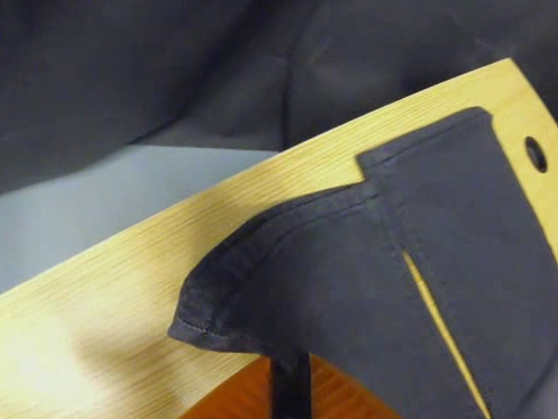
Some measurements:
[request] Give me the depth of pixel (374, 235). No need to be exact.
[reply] That's 20 cm.
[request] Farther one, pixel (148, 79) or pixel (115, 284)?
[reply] Pixel (148, 79) is farther.
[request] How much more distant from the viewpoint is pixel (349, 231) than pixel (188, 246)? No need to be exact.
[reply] Pixel (349, 231) is 3 cm farther back.
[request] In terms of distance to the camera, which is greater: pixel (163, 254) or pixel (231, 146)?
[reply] Pixel (231, 146) is farther.
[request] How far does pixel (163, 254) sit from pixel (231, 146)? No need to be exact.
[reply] Around 88 cm, point to point.
